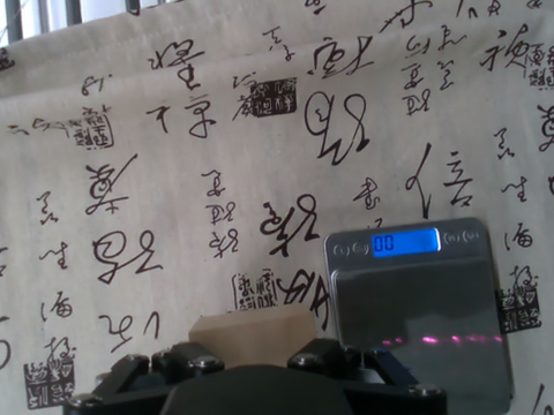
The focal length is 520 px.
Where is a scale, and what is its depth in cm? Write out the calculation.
Pixel: (412, 271)
Edge pixels: (337, 335), (497, 312)
Size in the image = sqrt((497 - 337)^2 + (335 - 312)^2) = 162 px
Actual size: about 10.0 cm
Distance from the camera = focal length * actual size / size in the image = 520 * 10.0 / 162 = 32.1 cm
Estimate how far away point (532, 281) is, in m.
0.335
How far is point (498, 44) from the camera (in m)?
0.328
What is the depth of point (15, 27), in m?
0.339
